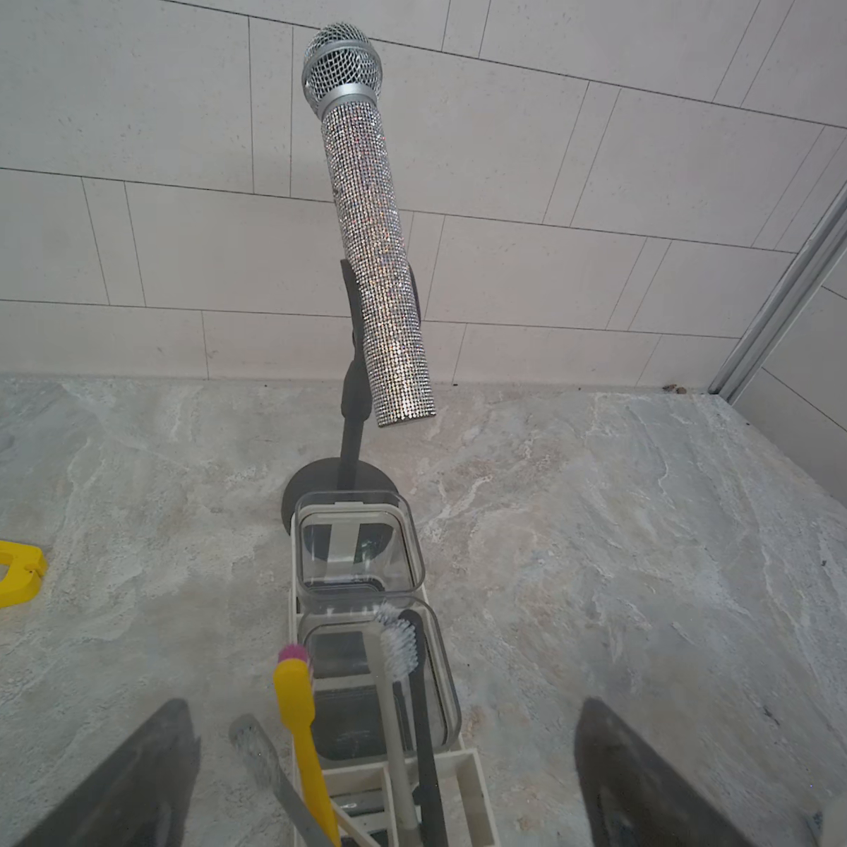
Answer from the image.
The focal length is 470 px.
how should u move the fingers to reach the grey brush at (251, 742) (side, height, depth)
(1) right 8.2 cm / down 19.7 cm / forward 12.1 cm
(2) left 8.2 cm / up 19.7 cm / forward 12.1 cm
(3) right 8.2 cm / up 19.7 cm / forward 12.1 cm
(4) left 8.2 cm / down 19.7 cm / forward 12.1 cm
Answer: (4) left 8.2 cm / down 19.7 cm / forward 12.1 cm
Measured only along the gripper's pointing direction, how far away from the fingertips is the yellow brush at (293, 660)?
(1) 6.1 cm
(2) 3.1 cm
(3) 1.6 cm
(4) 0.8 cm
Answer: (1) 6.1 cm
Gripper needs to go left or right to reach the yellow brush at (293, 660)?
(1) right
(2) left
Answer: (2) left
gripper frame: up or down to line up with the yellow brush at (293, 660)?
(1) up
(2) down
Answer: (2) down
